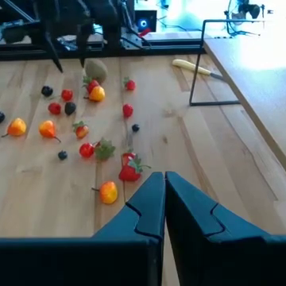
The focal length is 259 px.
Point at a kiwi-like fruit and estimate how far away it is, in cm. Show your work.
Location: (96, 68)
Edges: (85, 63), (107, 75)
Size in the image = sqrt((107 - 85)^2 + (75 - 63)^2) = 25 px
True size: about 5.9 cm
Distance = focal length * true size / size in the image = 259 * 5.9 / 25 = 61.1 cm
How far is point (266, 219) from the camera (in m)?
0.36
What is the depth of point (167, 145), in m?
0.47
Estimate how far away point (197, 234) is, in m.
0.07
